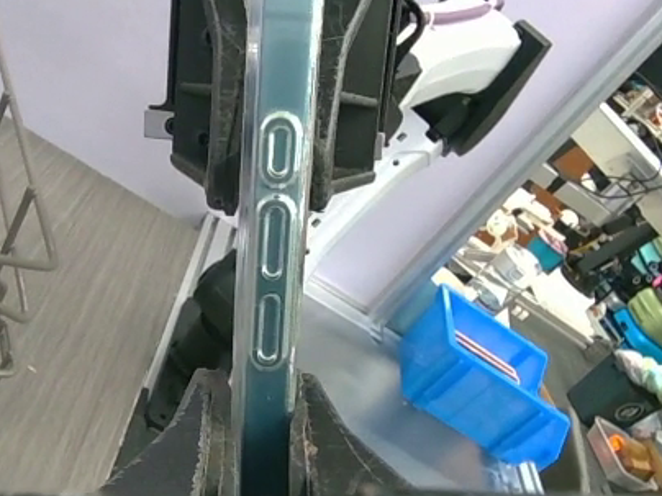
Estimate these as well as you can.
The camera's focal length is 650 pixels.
How long is the blue bin at 448,382 in reality?
[1] 14.7 inches
[2] 9.9 inches
Answer:
2
